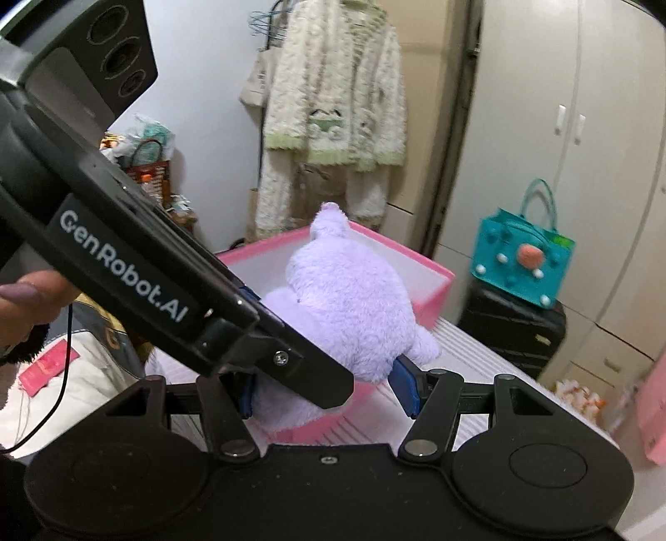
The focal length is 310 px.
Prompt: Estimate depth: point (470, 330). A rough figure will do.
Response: Around 921 millimetres

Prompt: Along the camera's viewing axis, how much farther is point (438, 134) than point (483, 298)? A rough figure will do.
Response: Around 235 millimetres

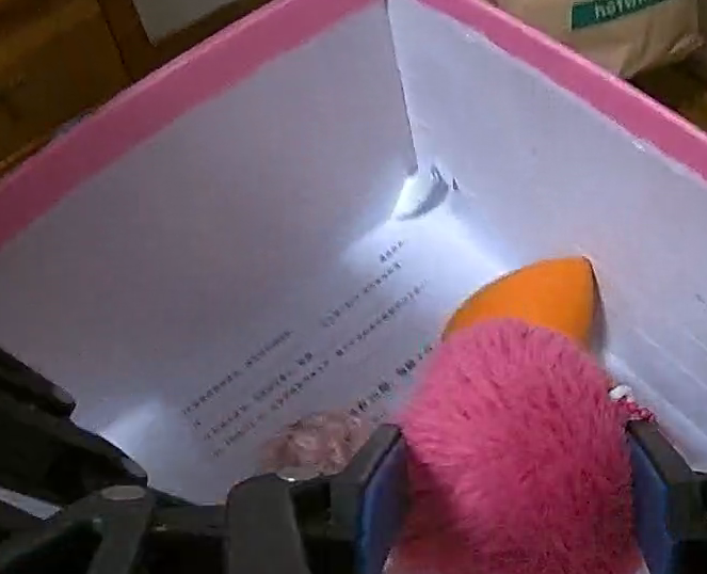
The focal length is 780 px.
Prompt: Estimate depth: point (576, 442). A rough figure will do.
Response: Around 131 millimetres

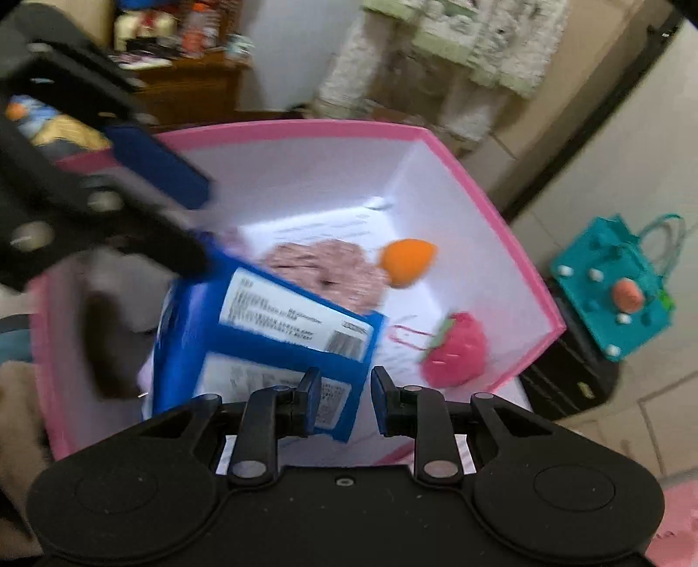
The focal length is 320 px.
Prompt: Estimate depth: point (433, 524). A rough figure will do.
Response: Around 43 millimetres

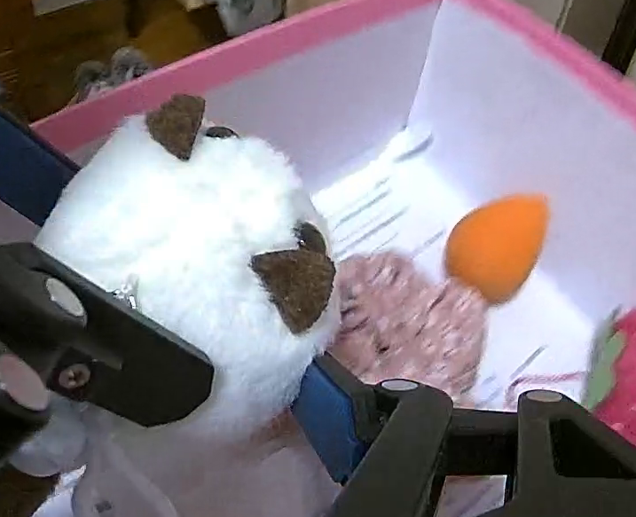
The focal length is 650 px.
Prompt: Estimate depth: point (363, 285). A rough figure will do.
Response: Around 260 millimetres

